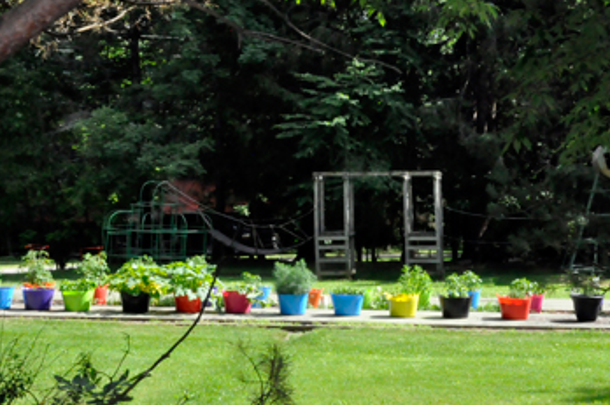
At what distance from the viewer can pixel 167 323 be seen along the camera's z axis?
41.7 ft

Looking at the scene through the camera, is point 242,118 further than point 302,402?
Yes

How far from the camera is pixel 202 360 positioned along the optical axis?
986 cm

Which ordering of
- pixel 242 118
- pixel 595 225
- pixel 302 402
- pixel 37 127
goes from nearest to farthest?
1. pixel 595 225
2. pixel 302 402
3. pixel 242 118
4. pixel 37 127

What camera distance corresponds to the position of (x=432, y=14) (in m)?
15.6

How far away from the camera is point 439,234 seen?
2112 centimetres

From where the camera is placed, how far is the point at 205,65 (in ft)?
84.1

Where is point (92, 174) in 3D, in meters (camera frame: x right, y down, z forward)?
(-5.78, -0.77, 26.00)

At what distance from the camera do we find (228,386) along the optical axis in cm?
839

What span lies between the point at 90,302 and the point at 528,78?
11.2 meters

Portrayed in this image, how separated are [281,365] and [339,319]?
32.3ft

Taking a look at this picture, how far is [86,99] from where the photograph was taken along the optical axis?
113ft

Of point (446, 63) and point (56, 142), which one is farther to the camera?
point (56, 142)

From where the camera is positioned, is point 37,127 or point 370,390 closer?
point 370,390

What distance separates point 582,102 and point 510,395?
14.5 feet

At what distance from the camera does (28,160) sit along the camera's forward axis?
31858mm

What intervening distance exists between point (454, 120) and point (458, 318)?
1110 centimetres

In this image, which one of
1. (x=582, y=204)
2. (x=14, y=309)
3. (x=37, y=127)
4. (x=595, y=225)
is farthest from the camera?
(x=37, y=127)

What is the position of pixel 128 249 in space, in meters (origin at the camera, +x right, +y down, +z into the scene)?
(-4.26, 1.15, 23.16)

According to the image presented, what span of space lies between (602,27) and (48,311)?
11.9 meters

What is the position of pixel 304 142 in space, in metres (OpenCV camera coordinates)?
(-0.02, -1.53, 24.16)

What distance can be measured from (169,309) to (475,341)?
516 centimetres

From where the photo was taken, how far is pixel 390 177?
24072 mm
